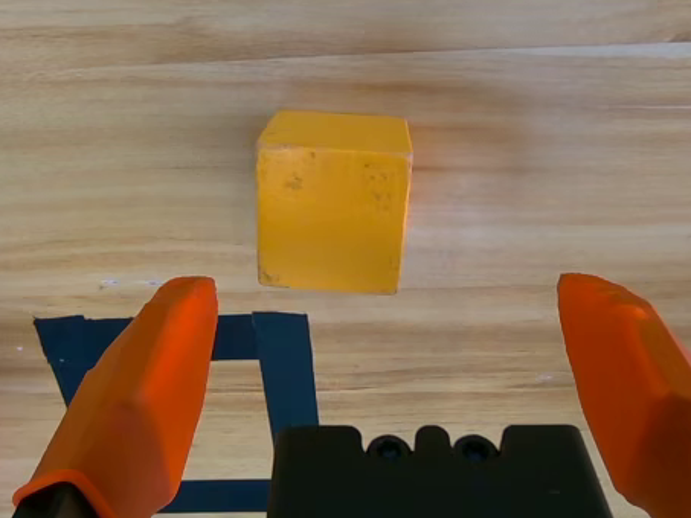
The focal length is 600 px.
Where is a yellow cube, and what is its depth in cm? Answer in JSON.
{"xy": [331, 172], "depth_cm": 14.9}
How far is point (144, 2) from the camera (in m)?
0.17
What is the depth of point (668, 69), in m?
0.17
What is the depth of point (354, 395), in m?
0.23
